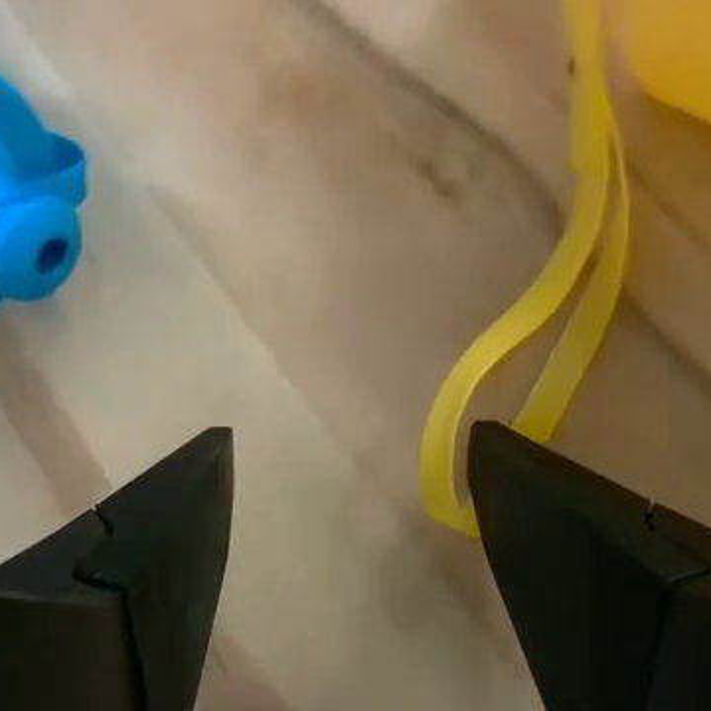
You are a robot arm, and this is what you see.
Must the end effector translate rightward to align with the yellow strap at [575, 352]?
Yes

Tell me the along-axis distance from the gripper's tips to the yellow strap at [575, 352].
0.007 metres

